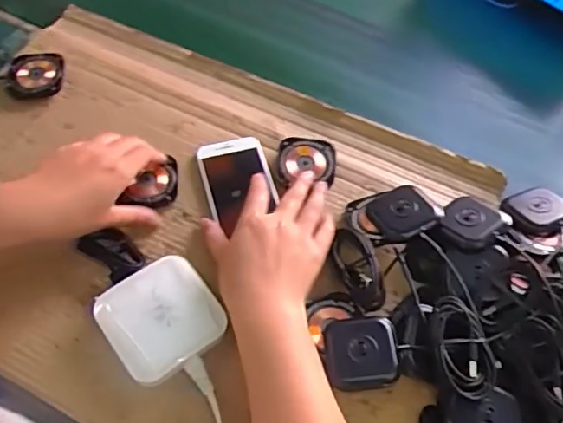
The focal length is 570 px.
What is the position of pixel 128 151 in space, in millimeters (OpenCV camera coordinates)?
(-140, -55, 516)

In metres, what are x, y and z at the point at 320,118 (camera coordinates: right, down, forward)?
(0.042, -0.102, 0.618)

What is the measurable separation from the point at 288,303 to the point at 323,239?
0.082 meters

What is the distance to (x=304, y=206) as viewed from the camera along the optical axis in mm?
516

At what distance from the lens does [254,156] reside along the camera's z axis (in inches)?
23.08

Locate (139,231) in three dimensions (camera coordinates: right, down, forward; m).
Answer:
(-0.134, 0.019, 0.533)

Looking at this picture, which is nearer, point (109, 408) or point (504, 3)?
point (109, 408)

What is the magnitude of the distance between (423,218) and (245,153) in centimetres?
19.1

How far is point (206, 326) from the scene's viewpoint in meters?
0.469

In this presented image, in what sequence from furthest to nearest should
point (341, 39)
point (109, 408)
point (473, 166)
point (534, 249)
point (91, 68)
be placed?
point (341, 39)
point (91, 68)
point (473, 166)
point (534, 249)
point (109, 408)

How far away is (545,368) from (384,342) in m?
0.125

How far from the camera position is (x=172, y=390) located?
0.461m

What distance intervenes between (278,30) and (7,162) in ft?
1.179

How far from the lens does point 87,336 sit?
488mm

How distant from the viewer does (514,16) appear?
76.9 cm

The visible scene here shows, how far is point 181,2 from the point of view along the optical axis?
73.2 centimetres

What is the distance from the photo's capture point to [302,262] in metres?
0.470

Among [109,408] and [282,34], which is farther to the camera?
[282,34]

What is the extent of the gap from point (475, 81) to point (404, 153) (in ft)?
0.568

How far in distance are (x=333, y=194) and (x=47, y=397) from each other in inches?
12.42

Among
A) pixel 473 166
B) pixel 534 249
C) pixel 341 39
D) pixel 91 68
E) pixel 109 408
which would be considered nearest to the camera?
pixel 109 408

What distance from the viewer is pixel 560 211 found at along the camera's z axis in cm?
54.3

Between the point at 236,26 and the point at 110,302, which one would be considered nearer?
the point at 110,302
